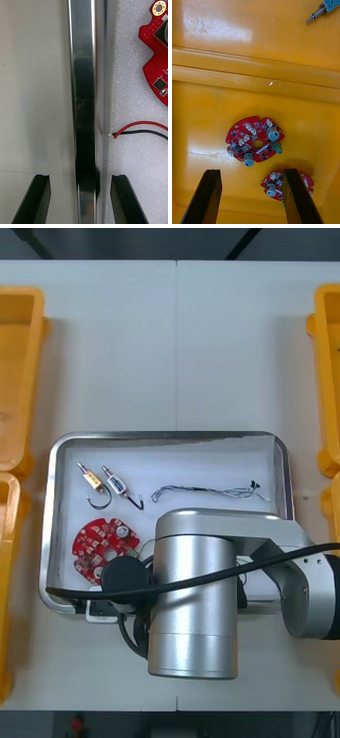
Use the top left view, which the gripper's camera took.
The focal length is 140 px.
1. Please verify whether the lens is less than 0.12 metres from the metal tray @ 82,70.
yep
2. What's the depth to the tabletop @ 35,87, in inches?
It's roughly 3.8 inches from the lens.
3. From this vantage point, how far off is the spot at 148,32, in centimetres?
Somewhere near 7.4 centimetres.
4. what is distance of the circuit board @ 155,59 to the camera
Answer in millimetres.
Roughly 77 millimetres from the viewpoint.
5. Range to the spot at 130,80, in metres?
Approximately 0.086 metres.
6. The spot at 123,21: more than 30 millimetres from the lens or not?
yep
